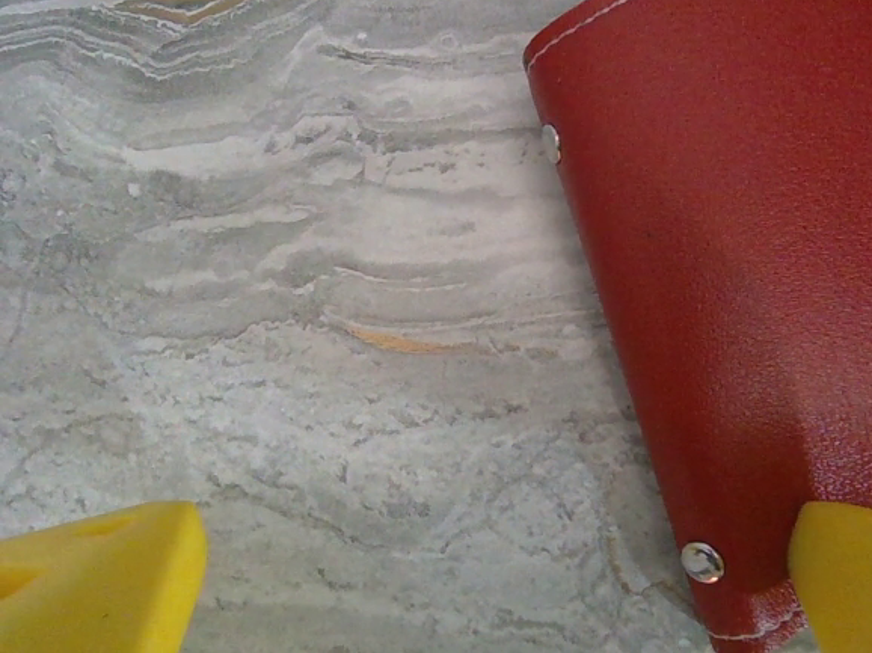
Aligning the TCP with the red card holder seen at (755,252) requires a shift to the right.
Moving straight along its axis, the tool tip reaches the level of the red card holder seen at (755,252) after 1.6 cm.
